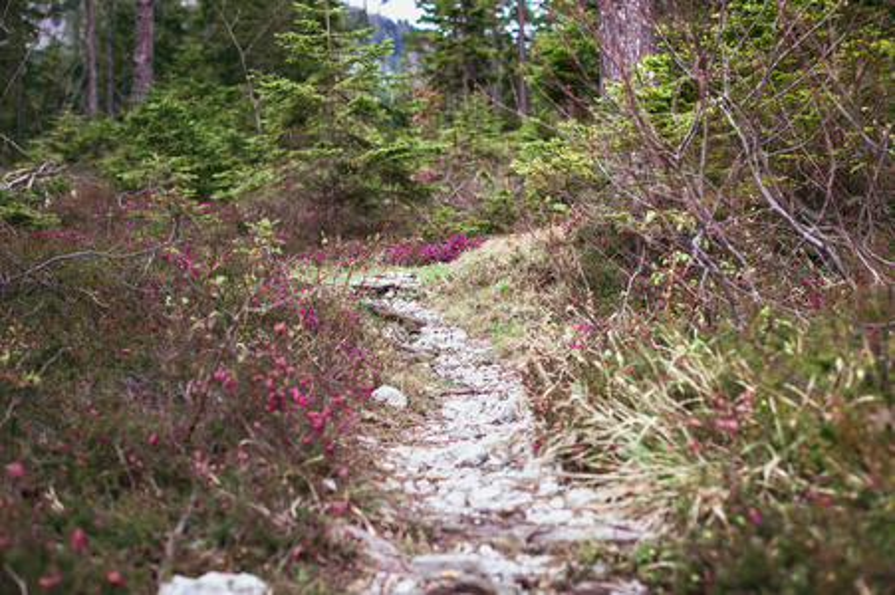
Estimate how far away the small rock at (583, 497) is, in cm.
318.0
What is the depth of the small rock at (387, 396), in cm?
477.1
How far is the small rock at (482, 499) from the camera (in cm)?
337.3
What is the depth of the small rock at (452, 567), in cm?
265.0
